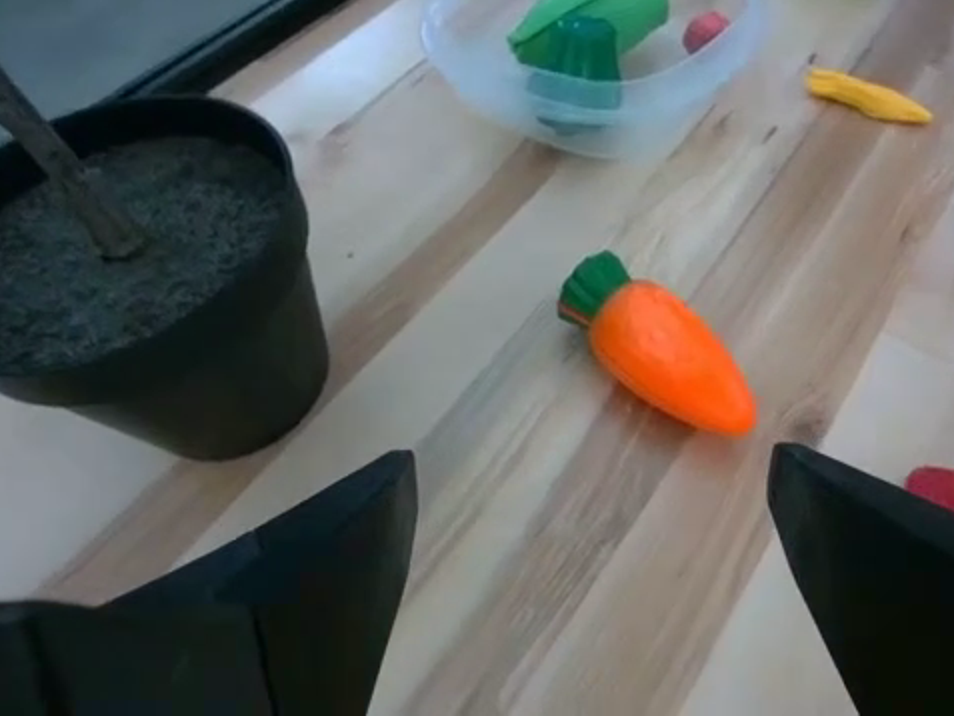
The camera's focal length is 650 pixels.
- To put the carrot at (659,349) at the image centre by sliding the object itself, should it move left or right? Return JSON.
- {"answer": "left"}
- Would the carrot at (659,349) get closer to the centre if the camera's view shifted right? Return JSON.
- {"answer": "yes"}
